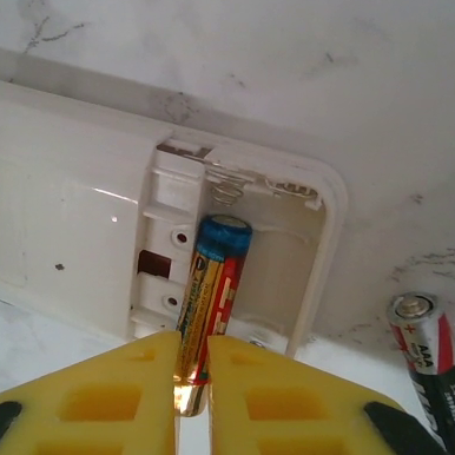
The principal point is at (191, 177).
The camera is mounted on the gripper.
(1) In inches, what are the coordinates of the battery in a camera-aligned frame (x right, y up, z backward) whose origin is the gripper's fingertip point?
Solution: (0.1, 0.6, 0.1)
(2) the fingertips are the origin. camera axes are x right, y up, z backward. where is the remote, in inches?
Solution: (-1.5, 1.3, -0.2)
